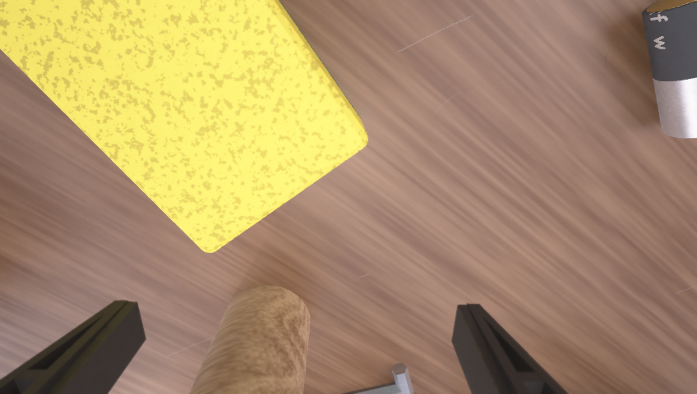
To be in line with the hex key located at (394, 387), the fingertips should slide 3.9 centimeters right.
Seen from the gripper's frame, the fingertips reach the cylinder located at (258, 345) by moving 2.2 centimeters left, 4.3 centimeters down and 3.6 centimeters forward.
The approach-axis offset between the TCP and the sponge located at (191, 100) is 3.6 centimeters.
